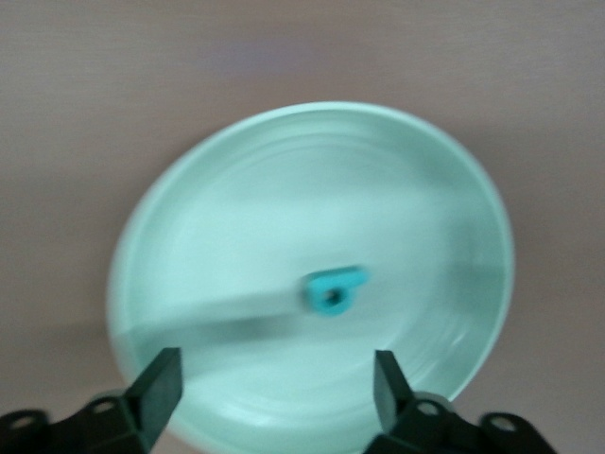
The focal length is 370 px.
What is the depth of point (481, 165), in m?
0.201
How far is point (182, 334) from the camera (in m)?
0.191
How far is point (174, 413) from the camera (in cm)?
18.7
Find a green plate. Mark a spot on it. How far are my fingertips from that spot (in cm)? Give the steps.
Where the fingertips would meet: pixel (280, 361), depth ≈ 16.4 cm
Green plate: pixel (303, 200), depth ≈ 18.5 cm
Ahead = object depth − fingertip depth = 18.5 − 16.4 = 2.1 cm
Right of the fingertips ≈ 1.0 cm
Down from the fingertips ≈ -7.4 cm
Distance = √(ahead² + right² + down²) = √(2.1² + 1.0² + (-7.4)²) = 7.8 cm
